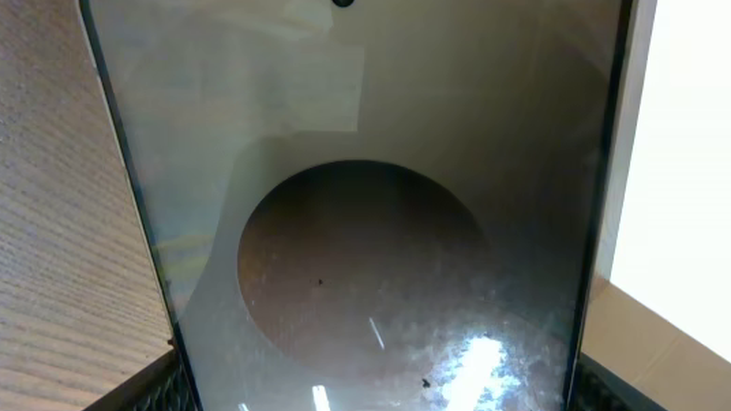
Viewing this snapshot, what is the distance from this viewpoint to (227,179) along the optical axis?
8.2 cm

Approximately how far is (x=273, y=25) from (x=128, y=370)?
0.255m

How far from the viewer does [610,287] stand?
1.024 m

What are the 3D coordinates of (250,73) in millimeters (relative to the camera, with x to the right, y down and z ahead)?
(-19, -22, 75)

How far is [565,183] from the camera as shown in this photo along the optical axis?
0.256 ft

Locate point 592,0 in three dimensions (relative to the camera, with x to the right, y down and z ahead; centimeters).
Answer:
(3.4, -3.1, 6.5)

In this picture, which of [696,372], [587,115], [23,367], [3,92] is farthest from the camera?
[696,372]

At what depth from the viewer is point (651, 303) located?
3.105 ft

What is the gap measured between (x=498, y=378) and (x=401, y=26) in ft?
0.237

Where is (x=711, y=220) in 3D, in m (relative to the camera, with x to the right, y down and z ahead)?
(0.485, 0.021, 0.590)

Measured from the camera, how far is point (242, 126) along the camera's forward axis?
7.9 cm

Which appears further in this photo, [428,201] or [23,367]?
[23,367]

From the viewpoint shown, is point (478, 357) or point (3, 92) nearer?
point (478, 357)

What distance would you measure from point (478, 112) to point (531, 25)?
0.051 ft

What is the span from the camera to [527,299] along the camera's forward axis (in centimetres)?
8.7

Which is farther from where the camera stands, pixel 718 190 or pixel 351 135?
pixel 718 190

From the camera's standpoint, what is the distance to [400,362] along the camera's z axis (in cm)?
9.4

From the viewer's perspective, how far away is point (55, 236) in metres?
0.192

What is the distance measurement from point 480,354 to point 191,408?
0.056 m

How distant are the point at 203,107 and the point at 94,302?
0.188 meters

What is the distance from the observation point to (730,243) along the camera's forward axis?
595 mm

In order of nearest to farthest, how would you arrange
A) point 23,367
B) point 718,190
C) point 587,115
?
1. point 587,115
2. point 23,367
3. point 718,190
